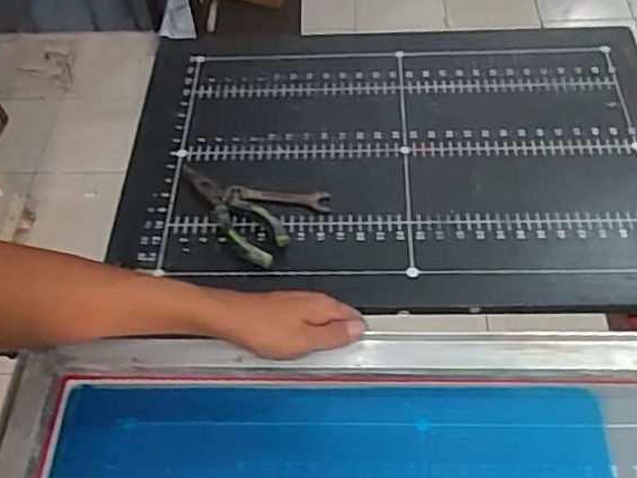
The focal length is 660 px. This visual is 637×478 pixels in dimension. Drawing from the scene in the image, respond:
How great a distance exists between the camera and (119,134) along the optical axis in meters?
2.102

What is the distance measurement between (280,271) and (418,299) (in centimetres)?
13.7

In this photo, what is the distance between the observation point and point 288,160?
0.743m

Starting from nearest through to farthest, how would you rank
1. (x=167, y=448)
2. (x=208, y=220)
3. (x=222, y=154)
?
(x=167, y=448) < (x=208, y=220) < (x=222, y=154)

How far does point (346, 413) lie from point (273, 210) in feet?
0.777

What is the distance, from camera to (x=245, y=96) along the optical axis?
0.811 metres

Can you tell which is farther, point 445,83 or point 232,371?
point 445,83

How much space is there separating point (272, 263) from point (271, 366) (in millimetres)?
116

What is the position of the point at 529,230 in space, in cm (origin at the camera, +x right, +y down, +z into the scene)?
(21.3, -0.8, 65.9)

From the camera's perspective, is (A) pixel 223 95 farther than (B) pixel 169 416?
Yes

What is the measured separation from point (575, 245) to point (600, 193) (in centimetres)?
6.7

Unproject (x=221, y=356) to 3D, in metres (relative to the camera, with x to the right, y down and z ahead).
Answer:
(-0.084, 0.102, 0.571)

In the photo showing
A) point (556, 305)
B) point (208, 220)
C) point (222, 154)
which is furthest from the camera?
point (222, 154)

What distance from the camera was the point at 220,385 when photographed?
0.579 m

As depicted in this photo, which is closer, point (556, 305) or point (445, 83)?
point (556, 305)

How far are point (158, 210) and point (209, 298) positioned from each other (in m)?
0.217

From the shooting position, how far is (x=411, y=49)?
831mm

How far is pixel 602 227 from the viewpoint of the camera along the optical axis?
0.656 m

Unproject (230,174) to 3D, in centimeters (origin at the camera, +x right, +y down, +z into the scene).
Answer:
(-9.7, -7.1, 73.0)

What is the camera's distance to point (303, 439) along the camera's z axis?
0.545 metres

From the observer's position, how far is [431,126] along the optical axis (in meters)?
0.749

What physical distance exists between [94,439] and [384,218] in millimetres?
343

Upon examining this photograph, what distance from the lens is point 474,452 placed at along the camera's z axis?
0.533m
